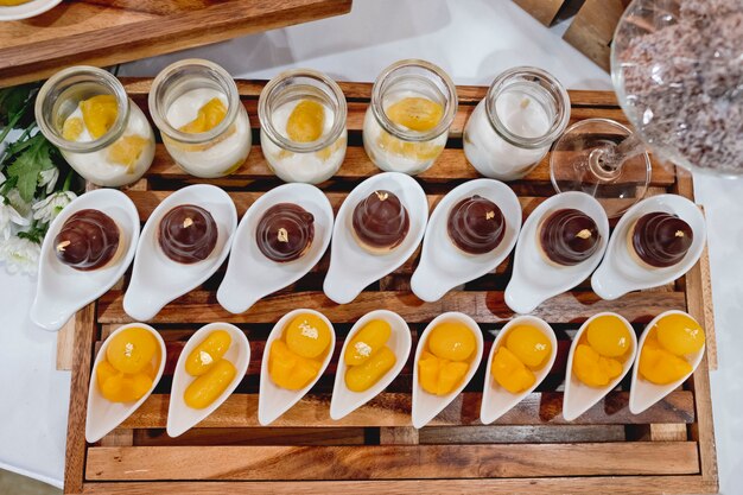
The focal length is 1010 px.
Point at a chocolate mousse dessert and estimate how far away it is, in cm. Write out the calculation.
Location: (88, 241)
Endpoints: (55, 249), (120, 232)
Span in pixels = √((120 − 55)² + (249 − 232)²) = 67 px
Physical span ≈ 4.1 cm
Distance = focal length × physical span ÷ span in pixels = 1010 × 4.1 ÷ 67 = 61.8 cm
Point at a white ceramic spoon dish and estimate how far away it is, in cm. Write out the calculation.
Location: (76, 281)
Endpoints: (40, 325), (125, 195)
Span in pixels = √((125 − 40)² + (325 − 195)²) = 155 px
Physical span ≈ 9.6 cm
Distance = focal length × physical span ÷ span in pixels = 1010 × 9.6 ÷ 155 = 62.6 cm
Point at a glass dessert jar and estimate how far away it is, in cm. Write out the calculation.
Location: (95, 126)
Endpoints: (51, 77), (140, 176)
Span in pixels = √((140 − 51)² + (176 − 77)²) = 133 px
Physical span ≈ 8.1 cm
Distance = focal length × physical span ÷ span in pixels = 1010 × 8.1 ÷ 133 = 61.5 cm
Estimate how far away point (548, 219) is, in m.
0.645
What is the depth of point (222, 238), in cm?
64.3
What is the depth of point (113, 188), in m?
0.650
